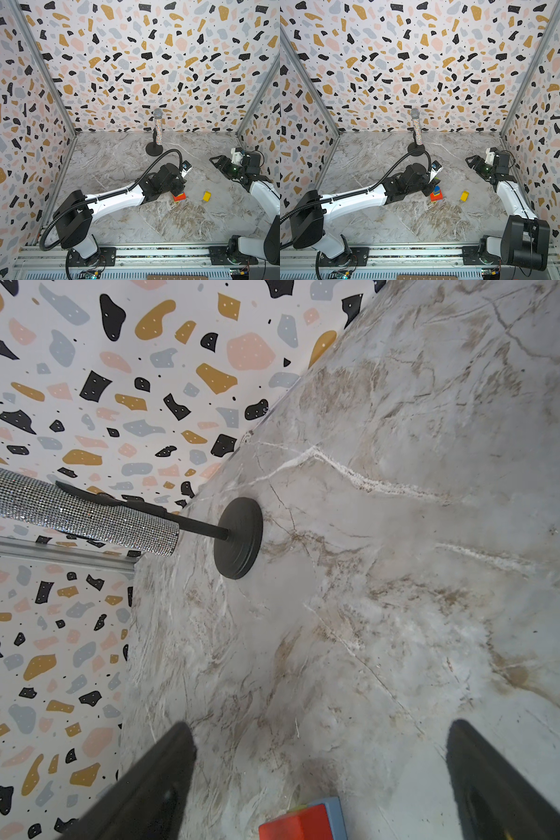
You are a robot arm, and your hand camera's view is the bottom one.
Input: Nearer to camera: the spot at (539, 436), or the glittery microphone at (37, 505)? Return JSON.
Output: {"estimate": "spot at (539, 436)"}
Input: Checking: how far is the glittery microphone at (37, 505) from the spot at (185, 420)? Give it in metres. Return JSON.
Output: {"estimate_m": 0.284}
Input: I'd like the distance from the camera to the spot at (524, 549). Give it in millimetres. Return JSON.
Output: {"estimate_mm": 186}
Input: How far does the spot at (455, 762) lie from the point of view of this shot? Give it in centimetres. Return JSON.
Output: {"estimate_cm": 8.4}
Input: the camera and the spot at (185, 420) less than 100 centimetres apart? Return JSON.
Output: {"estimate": true}
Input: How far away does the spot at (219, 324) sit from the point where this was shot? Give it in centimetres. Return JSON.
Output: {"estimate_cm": 40.4}
